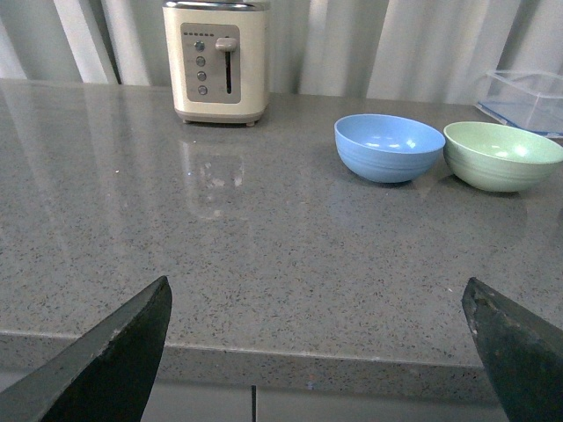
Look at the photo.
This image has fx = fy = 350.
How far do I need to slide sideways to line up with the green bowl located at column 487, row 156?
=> Maybe 214mm to the right.
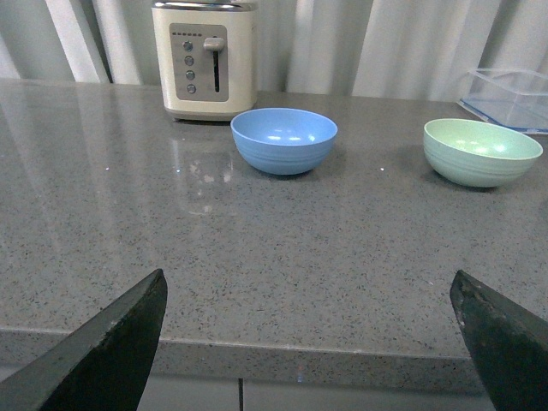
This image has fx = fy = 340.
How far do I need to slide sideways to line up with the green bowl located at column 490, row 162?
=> Maybe 229mm to the right.
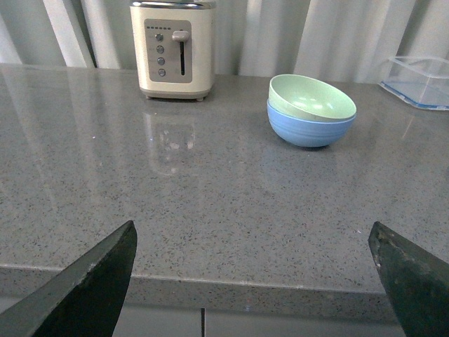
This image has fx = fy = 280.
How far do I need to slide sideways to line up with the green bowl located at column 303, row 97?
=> Maybe 128mm to the right.
